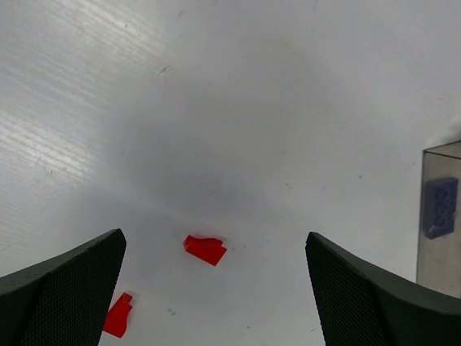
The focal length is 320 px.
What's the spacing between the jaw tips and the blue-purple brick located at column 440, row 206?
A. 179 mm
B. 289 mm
B

